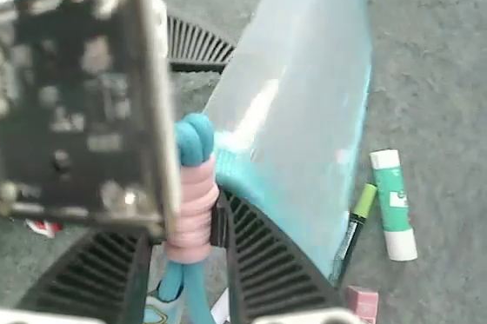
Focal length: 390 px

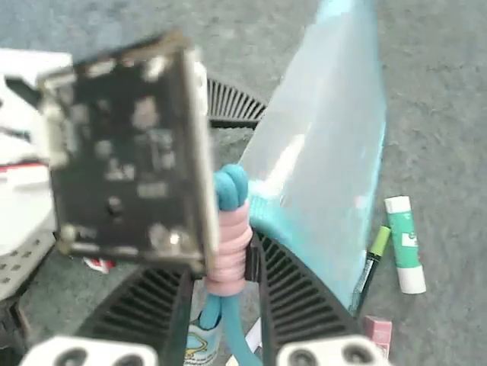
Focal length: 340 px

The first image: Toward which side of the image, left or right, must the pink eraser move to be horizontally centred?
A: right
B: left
B: left

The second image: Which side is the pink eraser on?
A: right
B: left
A: right

